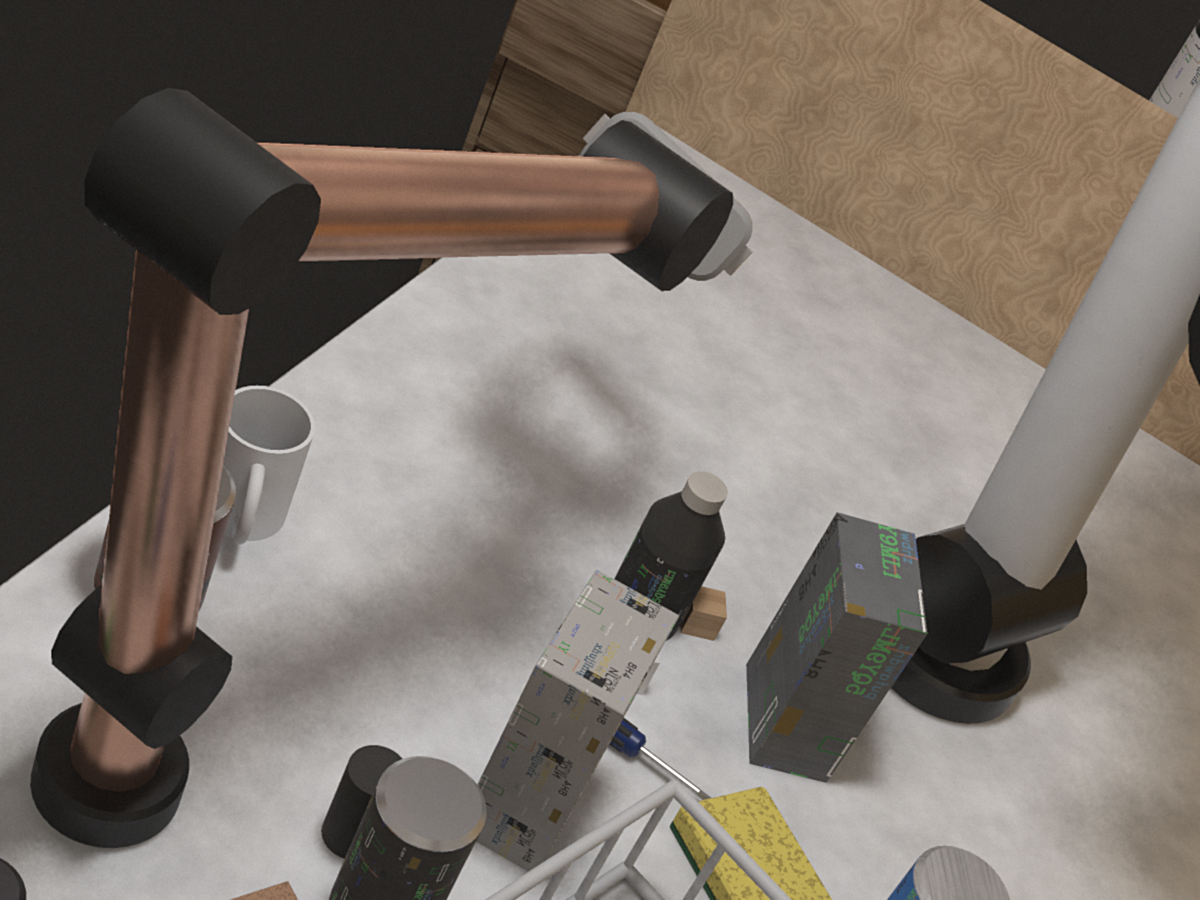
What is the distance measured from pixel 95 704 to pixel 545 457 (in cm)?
51.9

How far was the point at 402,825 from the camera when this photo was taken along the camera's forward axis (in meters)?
1.125

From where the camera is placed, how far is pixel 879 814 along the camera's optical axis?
142.3 centimetres

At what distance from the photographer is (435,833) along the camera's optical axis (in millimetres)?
1128

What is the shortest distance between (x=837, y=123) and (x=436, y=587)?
0.701 meters

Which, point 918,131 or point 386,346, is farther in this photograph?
point 918,131

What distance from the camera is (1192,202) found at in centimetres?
126.0

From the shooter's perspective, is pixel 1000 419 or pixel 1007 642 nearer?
pixel 1007 642

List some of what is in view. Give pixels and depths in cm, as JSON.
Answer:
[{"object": "bottle", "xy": [677, 545], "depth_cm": 140.3}, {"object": "can", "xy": [413, 833], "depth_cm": 112.3}]

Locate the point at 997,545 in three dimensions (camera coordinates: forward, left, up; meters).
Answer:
(1.440, -0.288, -0.069)

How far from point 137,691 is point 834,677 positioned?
0.484 meters

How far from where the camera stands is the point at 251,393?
1.390 metres

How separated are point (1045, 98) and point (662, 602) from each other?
649 millimetres

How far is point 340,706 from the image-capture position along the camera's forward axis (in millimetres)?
1329

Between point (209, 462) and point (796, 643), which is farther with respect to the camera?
point (796, 643)

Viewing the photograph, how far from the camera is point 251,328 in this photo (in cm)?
253.1

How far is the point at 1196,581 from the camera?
1.747 m

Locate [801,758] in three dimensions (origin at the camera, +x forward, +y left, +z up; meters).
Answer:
(1.409, -0.143, -0.218)
